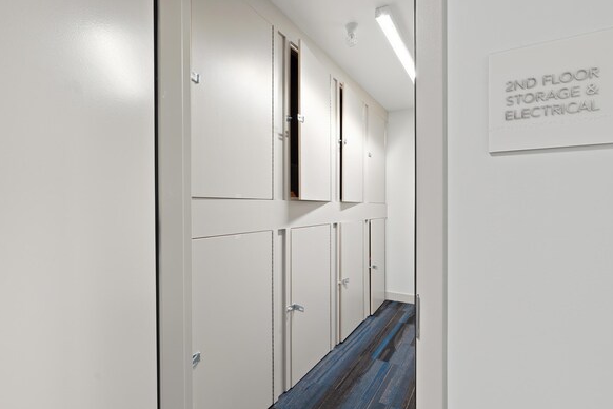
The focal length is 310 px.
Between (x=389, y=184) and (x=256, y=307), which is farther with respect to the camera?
(x=389, y=184)

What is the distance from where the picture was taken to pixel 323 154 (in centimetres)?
223

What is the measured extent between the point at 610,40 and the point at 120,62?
104cm

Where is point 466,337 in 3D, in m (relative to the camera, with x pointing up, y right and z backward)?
(-0.25, 0.30, -0.58)

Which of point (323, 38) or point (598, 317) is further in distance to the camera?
point (323, 38)

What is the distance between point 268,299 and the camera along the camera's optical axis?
1740 millimetres

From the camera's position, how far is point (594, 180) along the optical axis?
0.48 metres

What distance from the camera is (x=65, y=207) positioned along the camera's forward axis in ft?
2.31

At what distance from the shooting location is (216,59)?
1.37 meters

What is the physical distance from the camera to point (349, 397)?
1911 mm

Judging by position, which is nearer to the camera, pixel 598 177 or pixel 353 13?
pixel 598 177

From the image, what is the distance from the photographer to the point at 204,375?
4.33ft

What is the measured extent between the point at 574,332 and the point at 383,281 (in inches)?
139

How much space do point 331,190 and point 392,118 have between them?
211cm

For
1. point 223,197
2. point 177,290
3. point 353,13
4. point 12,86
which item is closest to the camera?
point 12,86

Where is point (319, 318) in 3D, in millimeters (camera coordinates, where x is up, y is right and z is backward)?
(-857, 100, -2290)

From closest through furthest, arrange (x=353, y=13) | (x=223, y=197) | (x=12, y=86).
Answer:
(x=12, y=86) → (x=223, y=197) → (x=353, y=13)

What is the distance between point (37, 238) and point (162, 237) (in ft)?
1.11

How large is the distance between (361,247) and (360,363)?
1.09 metres

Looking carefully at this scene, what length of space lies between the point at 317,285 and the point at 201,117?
4.78ft

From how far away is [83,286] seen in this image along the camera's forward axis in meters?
0.74

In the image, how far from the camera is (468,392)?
1.89ft

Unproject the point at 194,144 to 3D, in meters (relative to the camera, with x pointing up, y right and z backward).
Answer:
(0.24, -0.46, -1.26)
